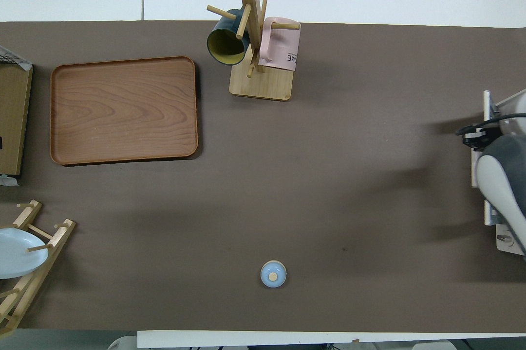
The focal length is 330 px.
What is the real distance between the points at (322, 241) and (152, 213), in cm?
43.8
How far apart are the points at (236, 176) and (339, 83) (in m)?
0.366
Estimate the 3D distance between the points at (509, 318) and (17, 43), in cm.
145.4
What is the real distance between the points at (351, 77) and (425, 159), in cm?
28.9
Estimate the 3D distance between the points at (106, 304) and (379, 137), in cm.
80.2
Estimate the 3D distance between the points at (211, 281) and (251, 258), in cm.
11.3
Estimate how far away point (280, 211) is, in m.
0.843
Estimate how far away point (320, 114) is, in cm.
87.2
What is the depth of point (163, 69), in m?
0.872
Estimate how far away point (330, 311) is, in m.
0.821
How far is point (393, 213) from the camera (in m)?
0.849
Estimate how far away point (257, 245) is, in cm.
83.8
